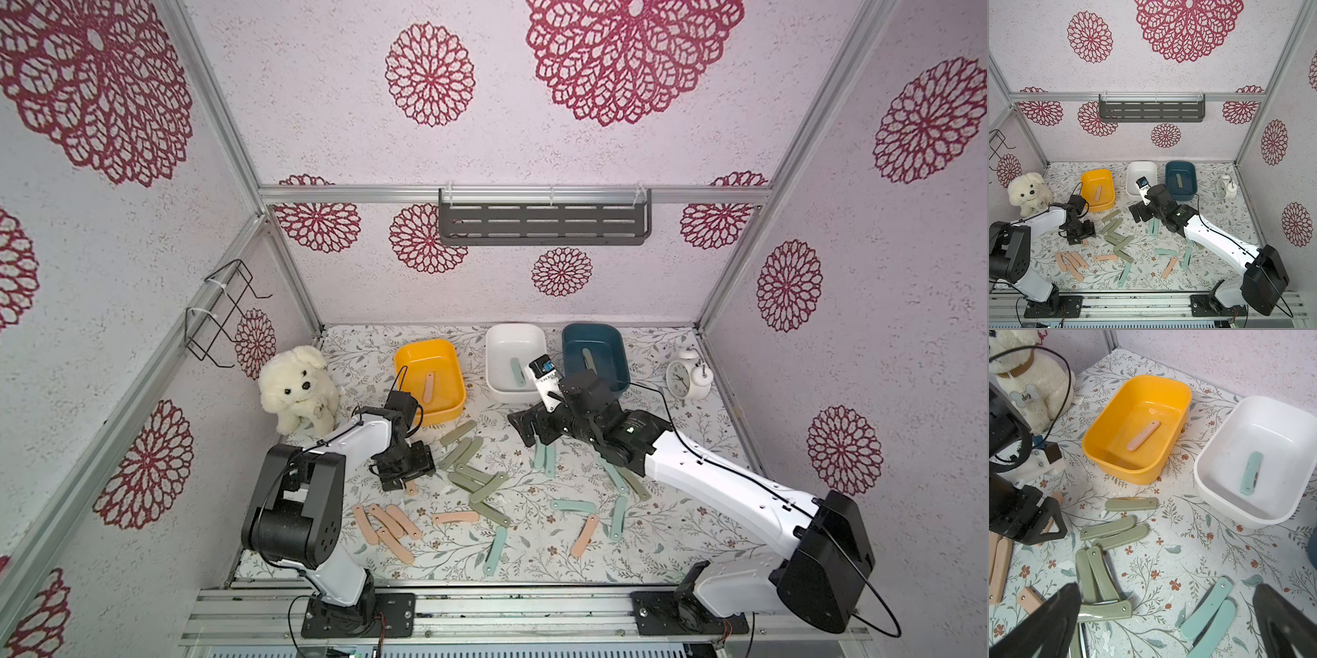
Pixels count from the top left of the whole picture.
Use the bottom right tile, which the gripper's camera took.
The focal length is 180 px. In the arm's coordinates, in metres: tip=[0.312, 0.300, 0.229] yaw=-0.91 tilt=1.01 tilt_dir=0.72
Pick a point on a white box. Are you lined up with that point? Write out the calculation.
White box: pixel (1234, 511)
Going straight down, the gripper lands at: (1180, 605)
Offset right in the image ≈ 0.086 m
Offset up in the image ≈ 0.114 m
Image right, in the arm's axes = (cos(yaw), sin(yaw)) = (cos(-0.91), sin(-0.91)) = (0.614, -0.790)
Image up, in the arm's axes = (-sin(yaw), cos(yaw)) = (0.790, 0.614)
Move = offset right × image right + offset up × image up = 0.086 × (0.614, -0.790) + 0.114 × (0.790, 0.614) = (0.143, 0.002) m
Target = tip + move = (0.312, 0.300) + (0.143, 0.002) = (0.455, 0.302) m
Distance to move = √(0.143² + 0.002²) = 0.143 m
Lined up (within 0.02 m)? 0.143 ≥ 0.02, so no
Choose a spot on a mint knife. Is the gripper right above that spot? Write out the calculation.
Mint knife: pixel (1251, 473)
Going straight down, the gripper lands at: (1180, 605)
Offset right in the image ≈ 0.147 m
Offset up in the image ≈ 0.213 m
Image right, in the arm's axes = (cos(yaw), sin(yaw)) = (cos(-0.91), sin(-0.91)) = (0.614, -0.790)
Image up, in the arm's axes = (-sin(yaw), cos(yaw)) = (0.790, 0.614)
Move = offset right × image right + offset up × image up = 0.147 × (0.614, -0.790) + 0.213 × (0.790, 0.614) = (0.259, 0.015) m
Target = tip + move = (0.312, 0.300) + (0.259, 0.015) = (0.571, 0.315) m
Distance to move = √(0.259² + 0.015²) = 0.259 m
Lined up (within 0.02 m)? 0.259 ≥ 0.02, so no
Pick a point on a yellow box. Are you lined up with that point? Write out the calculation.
Yellow box: pixel (1137, 478)
Going straight down, the gripper lands at: (1180, 605)
Offset right in the image ≈ -0.071 m
Offset up in the image ≈ 0.183 m
Image right, in the arm's axes = (cos(yaw), sin(yaw)) = (cos(-0.91), sin(-0.91)) = (0.614, -0.790)
Image up, in the arm's axes = (-sin(yaw), cos(yaw)) = (0.790, 0.614)
Move = offset right × image right + offset up × image up = -0.071 × (0.614, -0.790) + 0.183 × (0.790, 0.614) = (0.101, 0.168) m
Target = tip + move = (0.312, 0.300) + (0.101, 0.168) = (0.413, 0.468) m
Distance to move = √(0.101² + 0.168²) = 0.196 m
Lined up (within 0.02 m)? 0.196 ≥ 0.02, so no
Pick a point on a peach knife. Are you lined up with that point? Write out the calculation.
Peach knife: pixel (1143, 435)
Going straight down, the gripper lands at: (1180, 605)
Offset right in the image ≈ -0.075 m
Offset up in the image ≈ 0.309 m
Image right, in the arm's axes = (cos(yaw), sin(yaw)) = (cos(-0.91), sin(-0.91)) = (0.614, -0.790)
Image up, in the arm's axes = (-sin(yaw), cos(yaw)) = (0.790, 0.614)
Move = offset right × image right + offset up × image up = -0.075 × (0.614, -0.790) + 0.309 × (0.790, 0.614) = (0.198, 0.249) m
Target = tip + move = (0.312, 0.300) + (0.198, 0.249) = (0.510, 0.549) m
Distance to move = √(0.198² + 0.249²) = 0.318 m
Lined up (within 0.02 m)? 0.318 ≥ 0.02, so no
